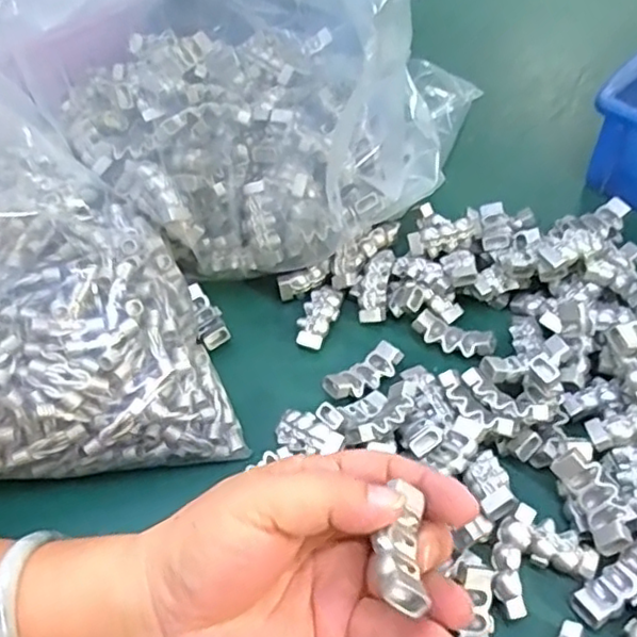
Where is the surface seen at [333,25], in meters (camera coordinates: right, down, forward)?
(0.011, -0.213, 0.475)

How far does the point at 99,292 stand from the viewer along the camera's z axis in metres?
0.324

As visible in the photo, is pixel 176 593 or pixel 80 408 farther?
pixel 80 408

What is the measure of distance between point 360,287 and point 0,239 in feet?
0.652

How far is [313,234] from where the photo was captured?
396 millimetres

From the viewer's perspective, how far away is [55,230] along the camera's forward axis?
1.123 ft

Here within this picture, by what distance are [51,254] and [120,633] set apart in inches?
7.47

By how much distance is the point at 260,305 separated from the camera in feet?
1.351

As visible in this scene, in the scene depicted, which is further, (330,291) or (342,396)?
(330,291)

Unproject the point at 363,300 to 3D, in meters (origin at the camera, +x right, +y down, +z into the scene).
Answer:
(0.027, -0.011, 0.397)

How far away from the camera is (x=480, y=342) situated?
1.227 ft

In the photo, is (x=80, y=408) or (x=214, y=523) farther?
(x=80, y=408)

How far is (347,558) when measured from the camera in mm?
258

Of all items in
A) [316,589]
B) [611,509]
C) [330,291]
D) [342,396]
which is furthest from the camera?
[330,291]

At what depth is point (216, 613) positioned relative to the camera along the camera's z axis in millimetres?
228

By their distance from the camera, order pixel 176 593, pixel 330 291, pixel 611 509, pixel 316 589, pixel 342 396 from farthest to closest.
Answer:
pixel 330 291 > pixel 342 396 > pixel 611 509 > pixel 316 589 > pixel 176 593

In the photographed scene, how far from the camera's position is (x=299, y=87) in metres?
0.452

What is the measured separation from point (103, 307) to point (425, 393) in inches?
6.84

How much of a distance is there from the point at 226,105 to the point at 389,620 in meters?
0.289

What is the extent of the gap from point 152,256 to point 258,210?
0.217 feet

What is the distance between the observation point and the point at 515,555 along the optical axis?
0.948ft

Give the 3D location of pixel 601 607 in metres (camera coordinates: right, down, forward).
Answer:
(0.124, 0.127, 0.288)

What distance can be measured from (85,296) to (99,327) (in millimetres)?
17
